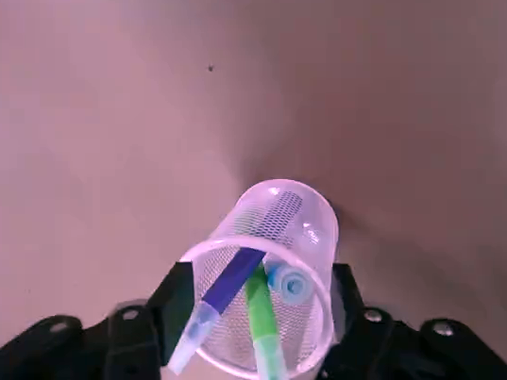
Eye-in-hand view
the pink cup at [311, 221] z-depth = 9 in
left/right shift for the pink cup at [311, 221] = right: 1 in
